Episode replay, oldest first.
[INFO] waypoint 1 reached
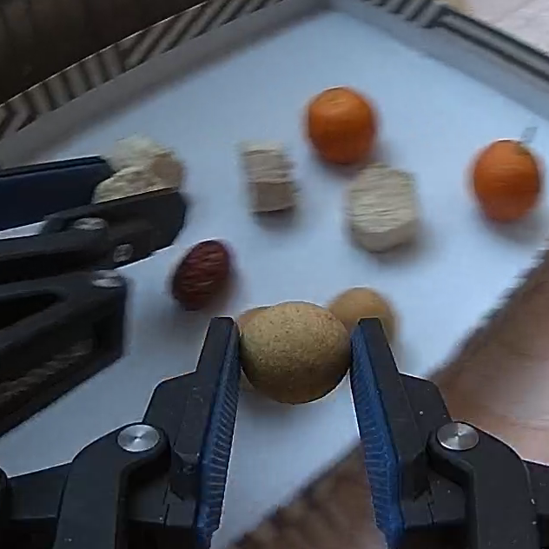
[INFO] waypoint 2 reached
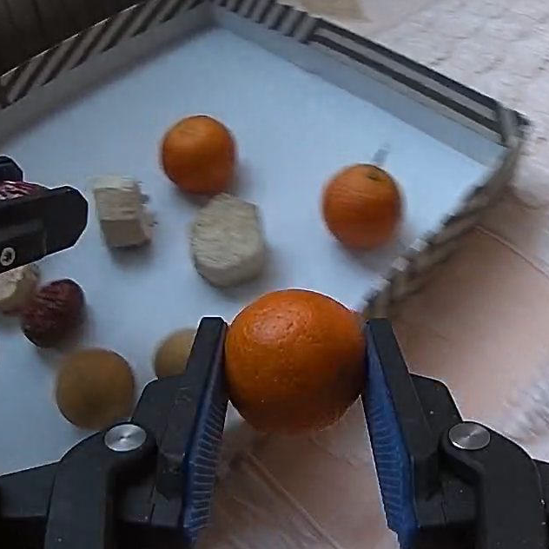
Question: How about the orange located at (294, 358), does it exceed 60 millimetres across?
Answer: No.

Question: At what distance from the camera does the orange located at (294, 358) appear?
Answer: Close to 100 millimetres.

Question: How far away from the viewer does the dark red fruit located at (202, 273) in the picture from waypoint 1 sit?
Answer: Roughly 189 millimetres.

